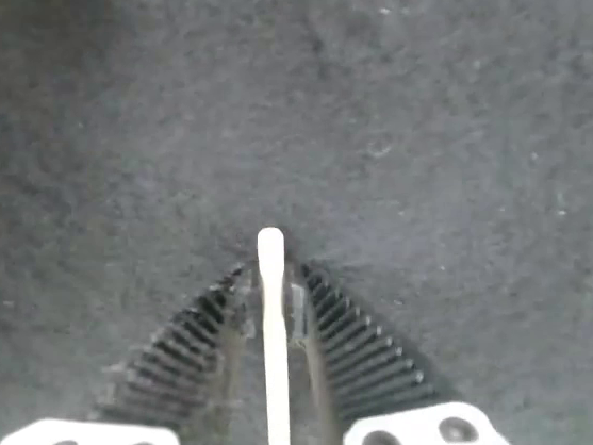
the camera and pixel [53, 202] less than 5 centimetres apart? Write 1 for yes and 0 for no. 0
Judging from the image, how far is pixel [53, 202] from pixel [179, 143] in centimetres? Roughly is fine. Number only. 3
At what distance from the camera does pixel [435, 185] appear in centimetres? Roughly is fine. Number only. 11
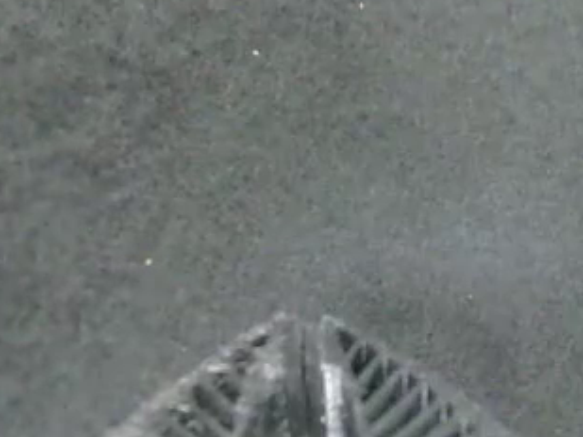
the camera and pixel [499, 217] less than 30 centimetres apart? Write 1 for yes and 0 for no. 1
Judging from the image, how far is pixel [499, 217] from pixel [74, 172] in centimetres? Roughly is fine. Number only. 8
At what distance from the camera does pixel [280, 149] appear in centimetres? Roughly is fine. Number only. 16
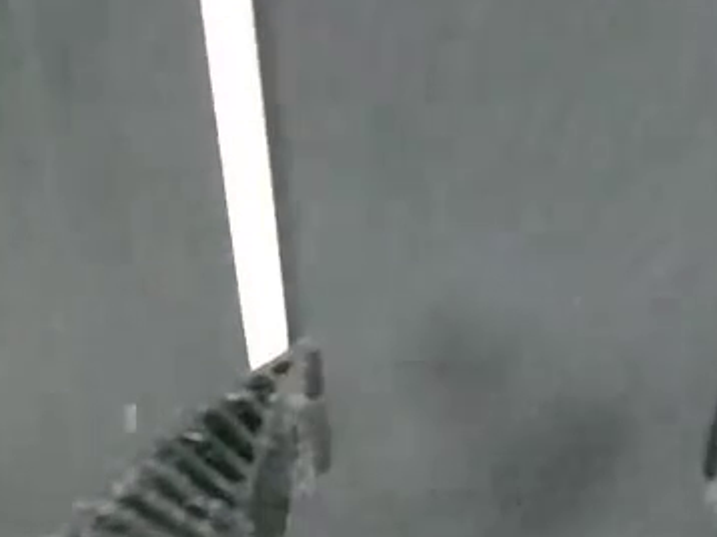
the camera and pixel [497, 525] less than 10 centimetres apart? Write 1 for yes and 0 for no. 0
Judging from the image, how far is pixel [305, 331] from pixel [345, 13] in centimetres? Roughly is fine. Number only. 6
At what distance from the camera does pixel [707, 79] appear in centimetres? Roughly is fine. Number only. 14
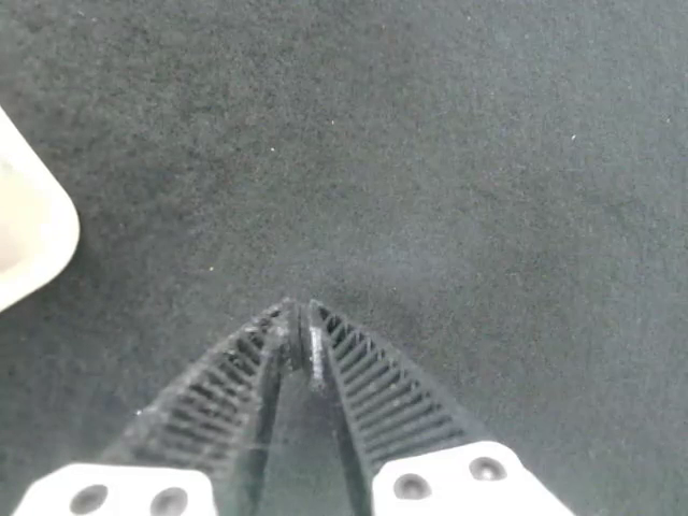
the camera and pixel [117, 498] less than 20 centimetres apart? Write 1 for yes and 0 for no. 1
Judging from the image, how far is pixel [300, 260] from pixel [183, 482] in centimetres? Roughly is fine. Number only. 9
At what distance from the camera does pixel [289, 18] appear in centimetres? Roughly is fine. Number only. 17
